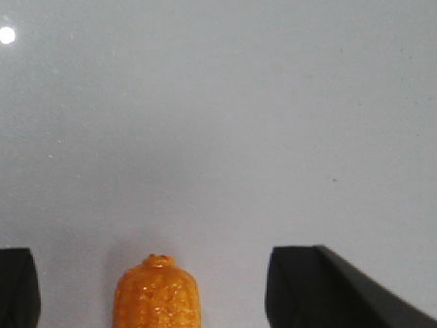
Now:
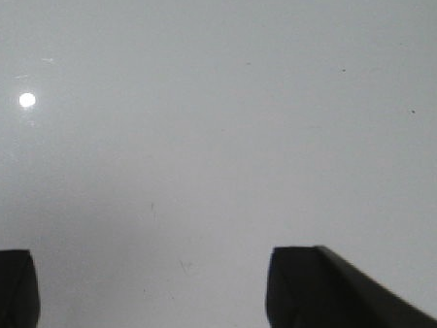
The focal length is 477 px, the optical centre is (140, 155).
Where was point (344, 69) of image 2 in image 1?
out of view
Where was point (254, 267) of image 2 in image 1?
out of view
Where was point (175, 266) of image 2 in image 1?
out of view
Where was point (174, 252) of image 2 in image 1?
out of view
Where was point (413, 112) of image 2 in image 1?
out of view
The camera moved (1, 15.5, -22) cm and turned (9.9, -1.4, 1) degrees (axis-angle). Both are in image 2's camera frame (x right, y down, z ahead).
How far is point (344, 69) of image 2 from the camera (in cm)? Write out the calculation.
Same point in image 1: out of view, so can't triangulate
Depth by eye ≈ 50.0 cm
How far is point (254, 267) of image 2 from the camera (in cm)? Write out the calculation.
Same point in image 1: out of view, so can't triangulate
Depth by eye ≈ 41.8 cm
